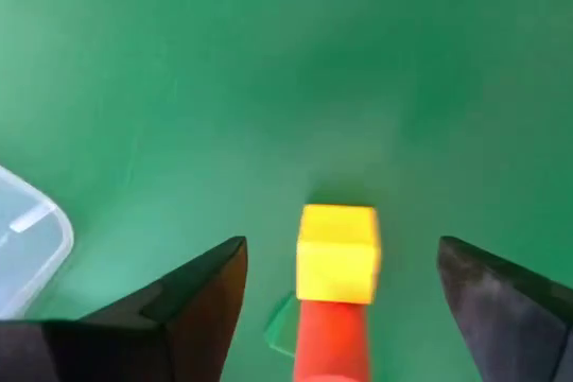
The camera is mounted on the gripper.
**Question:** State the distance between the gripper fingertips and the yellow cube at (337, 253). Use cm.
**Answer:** 1.4 cm.

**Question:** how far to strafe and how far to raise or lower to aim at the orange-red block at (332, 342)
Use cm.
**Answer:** Left 0.4 cm, then down 3.3 cm.

